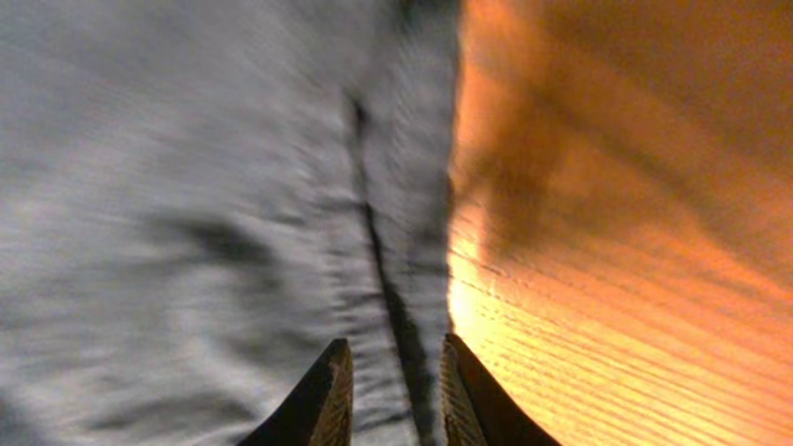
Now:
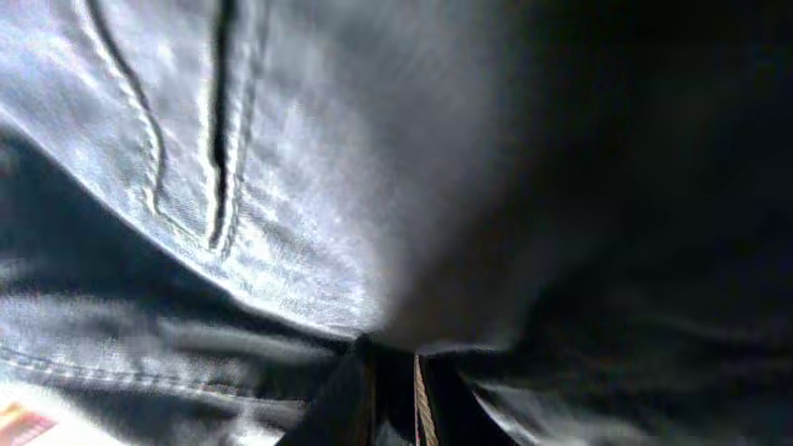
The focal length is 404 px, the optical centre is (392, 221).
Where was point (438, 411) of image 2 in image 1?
on the gripper
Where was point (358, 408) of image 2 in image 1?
on the gripper
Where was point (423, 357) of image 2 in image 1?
on the gripper
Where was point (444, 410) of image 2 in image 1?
on the gripper
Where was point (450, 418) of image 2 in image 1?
on the gripper
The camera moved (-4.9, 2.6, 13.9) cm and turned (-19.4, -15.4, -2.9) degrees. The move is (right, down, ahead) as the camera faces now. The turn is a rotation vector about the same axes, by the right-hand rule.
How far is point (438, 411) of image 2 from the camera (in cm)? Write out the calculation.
Match in image 1: it moves with the camera, so can't triangulate
Depth by eye ≈ 6.3 cm
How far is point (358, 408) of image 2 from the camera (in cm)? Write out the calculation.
Match in image 1: it moves with the camera, so can't triangulate
Depth by eye ≈ 6.8 cm
